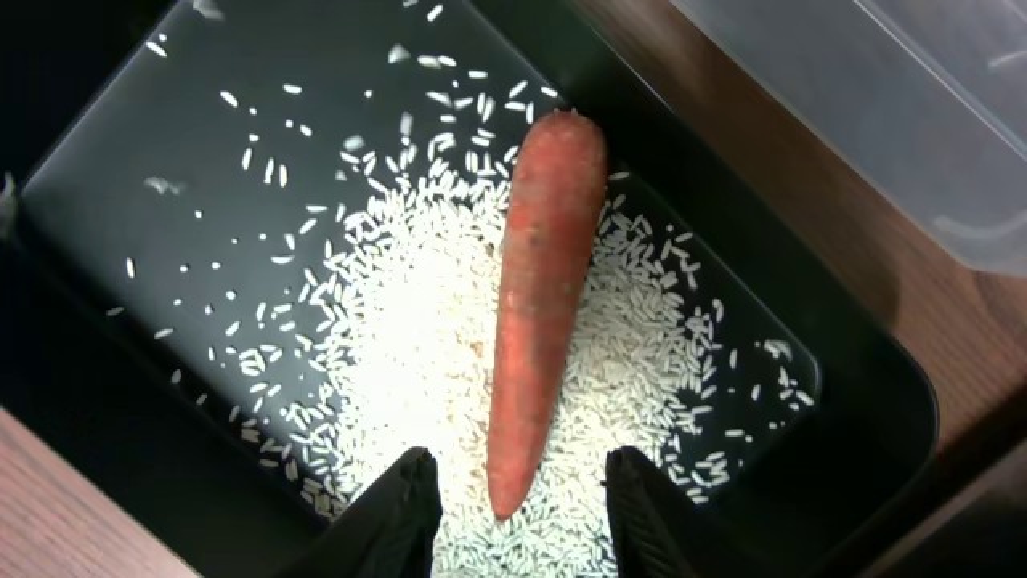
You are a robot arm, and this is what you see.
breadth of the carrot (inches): 1
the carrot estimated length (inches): 5
